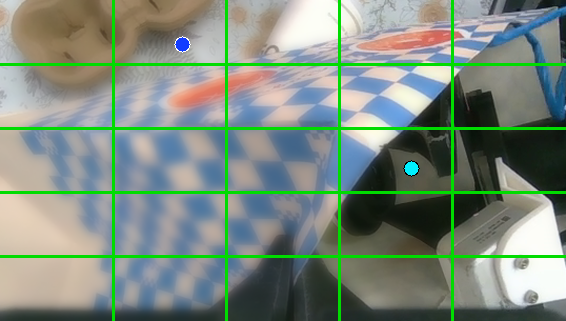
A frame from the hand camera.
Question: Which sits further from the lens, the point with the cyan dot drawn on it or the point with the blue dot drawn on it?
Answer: point with the blue dot drawn on it

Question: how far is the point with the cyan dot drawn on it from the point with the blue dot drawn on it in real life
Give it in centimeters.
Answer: 31.4

